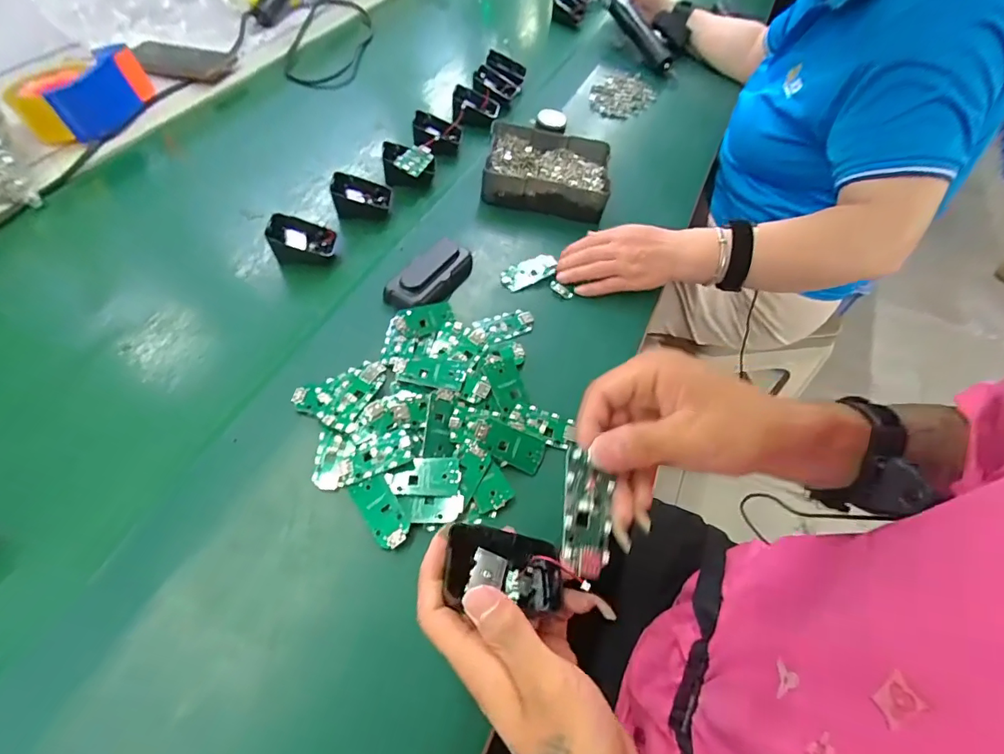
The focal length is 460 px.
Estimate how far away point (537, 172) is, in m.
0.59
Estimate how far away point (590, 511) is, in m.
0.25
